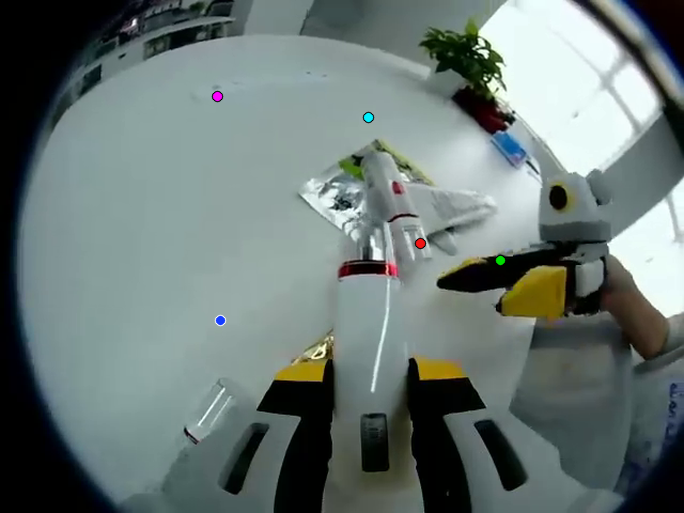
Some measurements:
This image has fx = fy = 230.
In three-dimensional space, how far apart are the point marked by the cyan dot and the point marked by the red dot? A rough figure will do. 25 centimetres
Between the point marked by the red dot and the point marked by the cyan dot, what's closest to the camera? The point marked by the red dot
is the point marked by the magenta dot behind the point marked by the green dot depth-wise Yep
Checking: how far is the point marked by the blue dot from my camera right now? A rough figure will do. 12 centimetres
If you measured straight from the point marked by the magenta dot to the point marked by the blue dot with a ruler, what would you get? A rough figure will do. 31 centimetres
